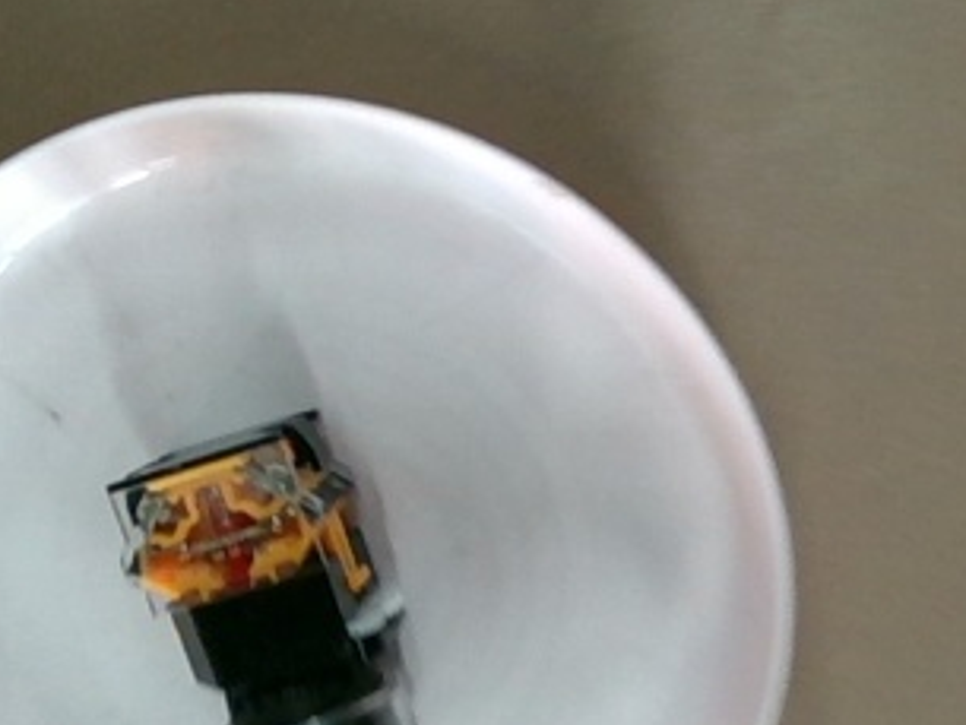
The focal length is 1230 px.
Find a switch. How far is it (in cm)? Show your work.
Pixel: (267, 609)
Endpoints: (187, 659), (379, 563)
Apparent size = √((379 − 187)² + (659 − 563)²) = 215 px
Real size ≈ 3.8 cm
Depth = focal length × real size / apparent size = 1230 × 3.8 / 215 = 21.7 cm
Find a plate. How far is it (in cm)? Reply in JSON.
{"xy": [673, 422], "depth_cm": 22.6}
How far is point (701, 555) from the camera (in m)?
0.231
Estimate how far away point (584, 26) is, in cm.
21.9
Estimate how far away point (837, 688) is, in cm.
24.6
